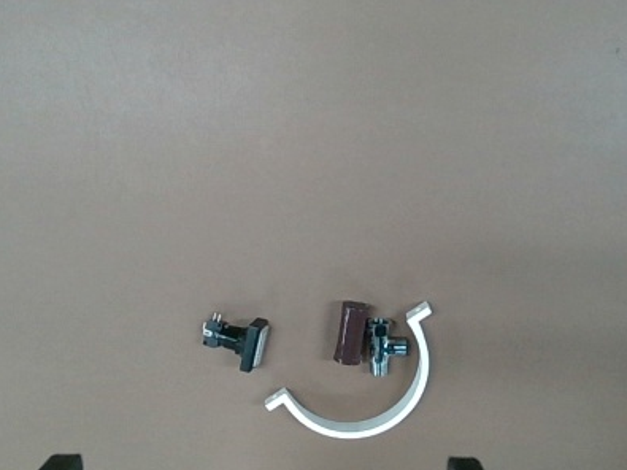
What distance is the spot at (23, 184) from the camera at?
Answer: 620mm
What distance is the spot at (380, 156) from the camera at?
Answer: 613mm
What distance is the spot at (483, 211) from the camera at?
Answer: 619mm
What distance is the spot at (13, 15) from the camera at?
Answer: 597mm
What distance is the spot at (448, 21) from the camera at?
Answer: 594mm
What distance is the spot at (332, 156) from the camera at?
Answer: 613mm
